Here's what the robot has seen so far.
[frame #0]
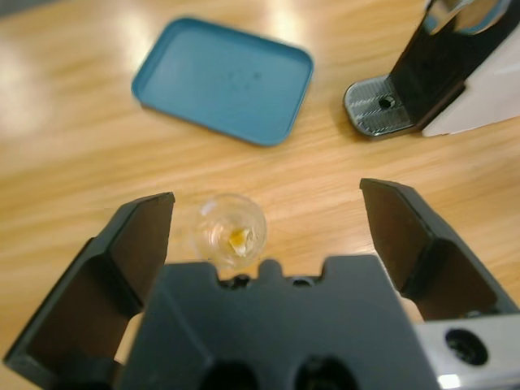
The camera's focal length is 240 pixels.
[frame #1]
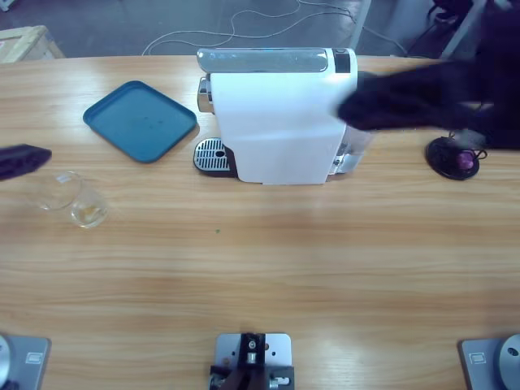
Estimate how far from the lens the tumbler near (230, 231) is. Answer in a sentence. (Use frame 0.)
It's roughly 30.6 cm from the lens.
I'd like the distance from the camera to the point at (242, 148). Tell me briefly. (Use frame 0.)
Approximately 33.4 cm.
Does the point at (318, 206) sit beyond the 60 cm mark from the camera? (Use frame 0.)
No.
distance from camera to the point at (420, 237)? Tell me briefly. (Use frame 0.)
Maybe 7.6 cm.
